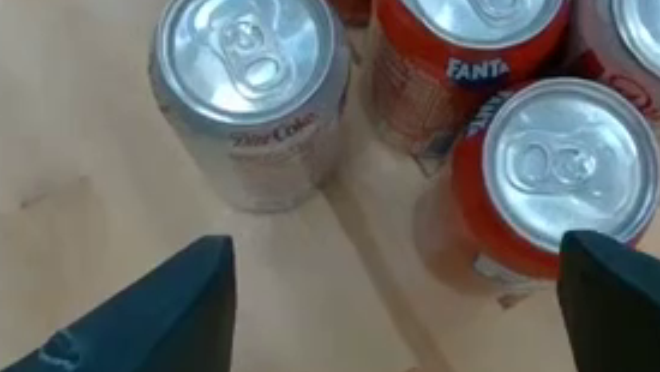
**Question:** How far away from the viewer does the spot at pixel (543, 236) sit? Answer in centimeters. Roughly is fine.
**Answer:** 23 cm

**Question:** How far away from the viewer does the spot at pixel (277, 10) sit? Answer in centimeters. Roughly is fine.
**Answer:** 24 cm

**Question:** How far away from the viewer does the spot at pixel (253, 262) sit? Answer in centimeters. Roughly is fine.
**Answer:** 34 cm

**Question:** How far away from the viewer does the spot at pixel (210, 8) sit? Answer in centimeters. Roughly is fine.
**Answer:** 24 cm

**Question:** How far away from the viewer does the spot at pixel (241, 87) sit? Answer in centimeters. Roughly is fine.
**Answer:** 23 cm

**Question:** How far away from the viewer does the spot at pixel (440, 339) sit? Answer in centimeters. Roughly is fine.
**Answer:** 34 cm

